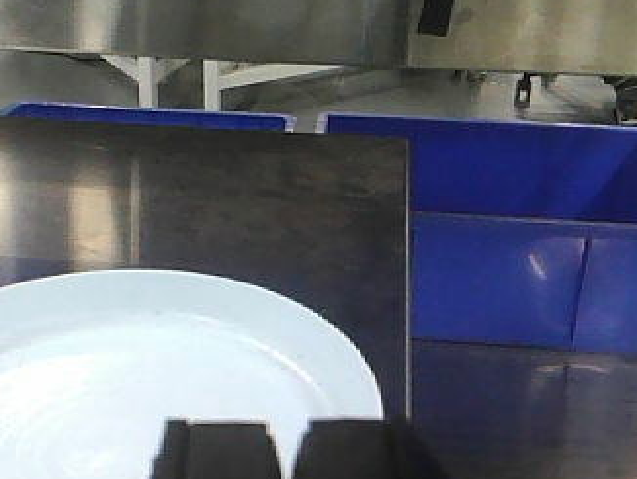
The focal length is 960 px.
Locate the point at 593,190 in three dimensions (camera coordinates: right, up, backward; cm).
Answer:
(36.8, 6.6, -131.9)

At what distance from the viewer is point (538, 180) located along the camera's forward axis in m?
1.324

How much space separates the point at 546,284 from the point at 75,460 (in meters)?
0.810

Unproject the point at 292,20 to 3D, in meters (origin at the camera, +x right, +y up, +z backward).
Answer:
(-0.016, 0.130, -0.570)

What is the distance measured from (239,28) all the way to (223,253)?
0.178 m

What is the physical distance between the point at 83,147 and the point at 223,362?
25.3cm

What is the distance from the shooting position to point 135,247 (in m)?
0.464

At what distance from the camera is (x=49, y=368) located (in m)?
0.364

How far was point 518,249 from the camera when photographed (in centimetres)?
104.2

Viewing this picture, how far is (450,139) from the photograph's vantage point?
1.300 metres

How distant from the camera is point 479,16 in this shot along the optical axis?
56.0cm

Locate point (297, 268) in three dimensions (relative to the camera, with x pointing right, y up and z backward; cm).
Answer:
(-0.9, -1.3, -44.5)

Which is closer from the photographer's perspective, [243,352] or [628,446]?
[243,352]

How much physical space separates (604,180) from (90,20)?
89.2 cm

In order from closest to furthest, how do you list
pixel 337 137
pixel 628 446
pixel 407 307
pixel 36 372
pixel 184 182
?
1. pixel 36 372
2. pixel 407 307
3. pixel 184 182
4. pixel 337 137
5. pixel 628 446

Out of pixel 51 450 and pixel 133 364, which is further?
pixel 133 364

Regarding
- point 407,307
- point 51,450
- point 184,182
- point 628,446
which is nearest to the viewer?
point 51,450

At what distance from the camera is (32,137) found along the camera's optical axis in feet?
1.930

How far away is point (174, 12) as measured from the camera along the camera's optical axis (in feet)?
1.890

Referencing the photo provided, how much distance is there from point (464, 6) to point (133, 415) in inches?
12.89

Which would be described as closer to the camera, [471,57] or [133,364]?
[133,364]

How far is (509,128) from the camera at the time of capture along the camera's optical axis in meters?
1.282

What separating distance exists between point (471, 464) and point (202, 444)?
952 millimetres
